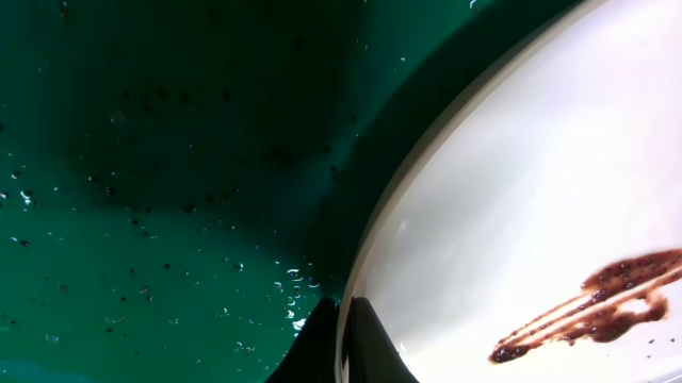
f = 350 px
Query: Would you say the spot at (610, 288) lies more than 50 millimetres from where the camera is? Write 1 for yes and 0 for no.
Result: 1
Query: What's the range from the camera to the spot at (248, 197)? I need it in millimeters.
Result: 84
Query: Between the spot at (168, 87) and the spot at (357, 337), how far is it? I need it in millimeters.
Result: 64
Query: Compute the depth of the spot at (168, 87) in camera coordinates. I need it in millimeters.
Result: 70
